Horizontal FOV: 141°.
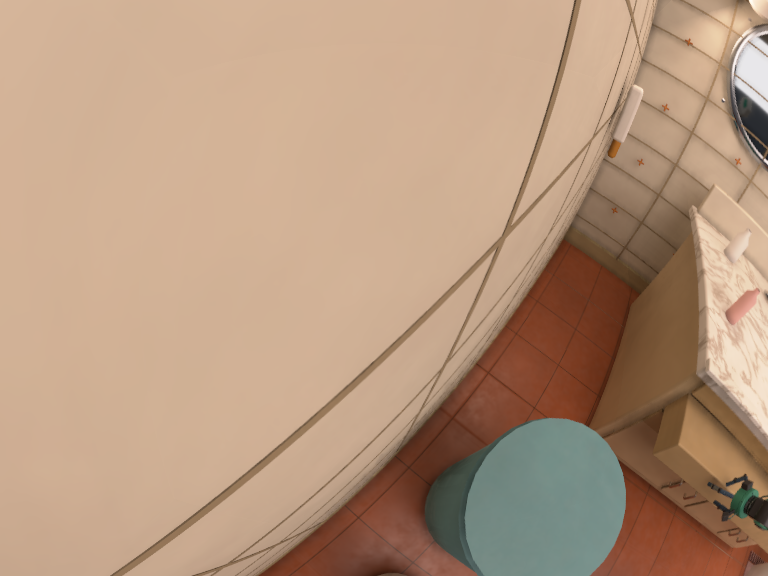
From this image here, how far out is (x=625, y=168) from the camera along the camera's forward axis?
1469 millimetres

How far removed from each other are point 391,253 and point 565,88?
0.17 m

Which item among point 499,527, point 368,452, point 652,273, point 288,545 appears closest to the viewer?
point 368,452

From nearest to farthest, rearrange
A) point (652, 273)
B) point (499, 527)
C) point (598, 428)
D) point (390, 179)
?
point (390, 179) < point (499, 527) < point (598, 428) < point (652, 273)

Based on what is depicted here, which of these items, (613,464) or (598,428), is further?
(598,428)

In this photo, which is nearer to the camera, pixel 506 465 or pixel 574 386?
pixel 506 465

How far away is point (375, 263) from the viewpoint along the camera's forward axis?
0.324 feet

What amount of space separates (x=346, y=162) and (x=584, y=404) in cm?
175.2

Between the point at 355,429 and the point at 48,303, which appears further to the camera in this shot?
the point at 355,429

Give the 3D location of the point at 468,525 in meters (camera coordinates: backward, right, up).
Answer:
(-0.530, 0.186, -0.524)

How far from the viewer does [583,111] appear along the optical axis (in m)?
0.24

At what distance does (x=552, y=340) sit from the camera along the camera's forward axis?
1.55 meters

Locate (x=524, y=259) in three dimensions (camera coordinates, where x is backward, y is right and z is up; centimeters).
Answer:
(-46.4, 22.5, 4.6)

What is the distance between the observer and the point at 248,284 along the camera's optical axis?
0.202 ft

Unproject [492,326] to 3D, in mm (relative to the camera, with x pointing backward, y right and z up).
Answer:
(-766, 280, -99)

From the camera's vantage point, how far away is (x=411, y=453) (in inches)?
46.82

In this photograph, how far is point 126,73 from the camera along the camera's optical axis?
2.2 cm

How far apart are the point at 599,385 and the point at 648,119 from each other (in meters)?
1.59

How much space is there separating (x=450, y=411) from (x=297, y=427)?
1322 millimetres

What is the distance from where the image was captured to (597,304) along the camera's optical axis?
5.644 feet

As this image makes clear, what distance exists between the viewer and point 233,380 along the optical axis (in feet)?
0.25

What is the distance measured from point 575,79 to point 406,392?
0.32m

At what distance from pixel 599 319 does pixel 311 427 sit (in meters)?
2.06
